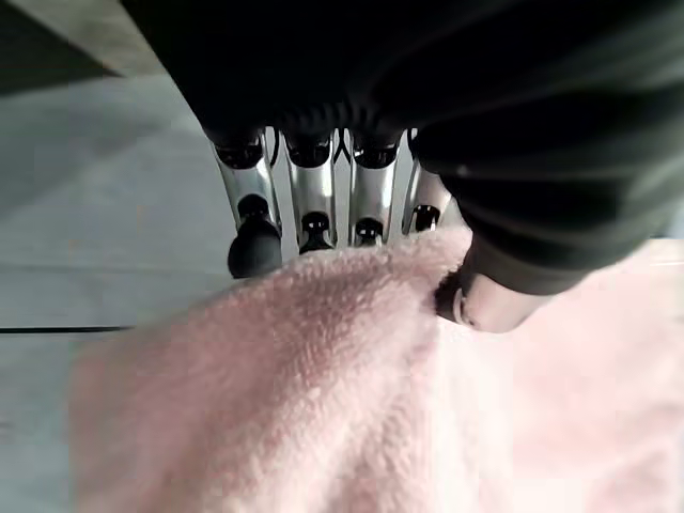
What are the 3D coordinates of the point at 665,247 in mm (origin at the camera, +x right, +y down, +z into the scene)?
(198, -18, 209)

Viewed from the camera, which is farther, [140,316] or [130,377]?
[140,316]

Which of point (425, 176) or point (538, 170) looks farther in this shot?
point (425, 176)

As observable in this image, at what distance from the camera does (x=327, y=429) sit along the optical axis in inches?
4.84

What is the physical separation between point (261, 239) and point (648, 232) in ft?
0.384

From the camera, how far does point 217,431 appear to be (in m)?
0.132

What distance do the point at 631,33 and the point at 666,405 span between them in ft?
0.813

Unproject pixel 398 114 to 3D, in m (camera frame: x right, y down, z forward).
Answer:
(0.010, -0.032, 0.066)

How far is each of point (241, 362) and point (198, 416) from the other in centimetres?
2.9

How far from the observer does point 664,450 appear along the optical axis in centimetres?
19.4

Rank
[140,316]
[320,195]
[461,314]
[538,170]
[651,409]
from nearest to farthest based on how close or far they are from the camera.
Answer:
[538,170] < [461,314] < [320,195] < [651,409] < [140,316]

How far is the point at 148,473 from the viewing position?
14.9cm

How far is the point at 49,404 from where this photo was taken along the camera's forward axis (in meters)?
0.344

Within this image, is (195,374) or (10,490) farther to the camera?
(10,490)

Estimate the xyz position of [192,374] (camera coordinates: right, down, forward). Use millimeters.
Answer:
(-65, 41, 140)

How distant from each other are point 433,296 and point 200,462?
0.114 meters

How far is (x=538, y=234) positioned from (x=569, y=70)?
29 mm

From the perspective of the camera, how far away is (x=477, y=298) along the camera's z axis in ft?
0.343

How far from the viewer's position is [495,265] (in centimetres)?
8.3

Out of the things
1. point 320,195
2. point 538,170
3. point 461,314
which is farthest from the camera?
point 320,195

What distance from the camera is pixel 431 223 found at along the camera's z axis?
0.145 m

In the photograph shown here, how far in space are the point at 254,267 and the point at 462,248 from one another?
0.274 ft

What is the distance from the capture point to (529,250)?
0.226ft
